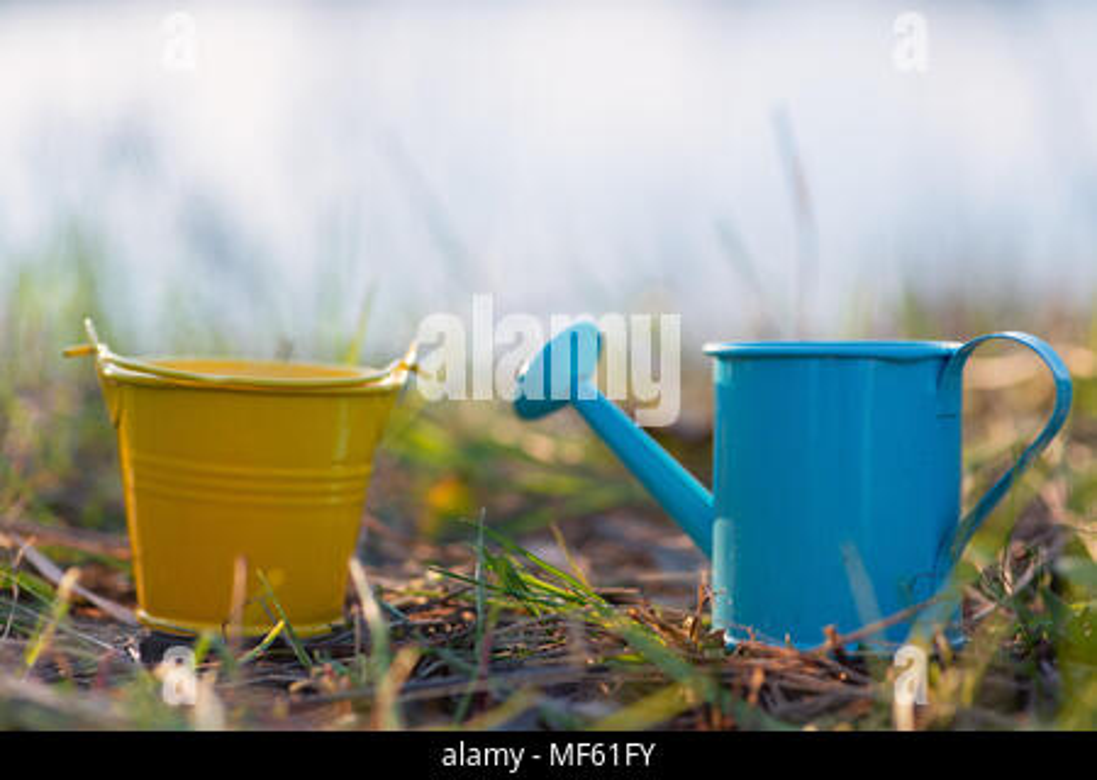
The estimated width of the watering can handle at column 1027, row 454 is 2.0 cm.
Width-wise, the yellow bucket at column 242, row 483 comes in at 5.6 cm.
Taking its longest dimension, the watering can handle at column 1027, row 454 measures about 4.7 cm.
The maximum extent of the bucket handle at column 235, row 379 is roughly 7.5 cm.
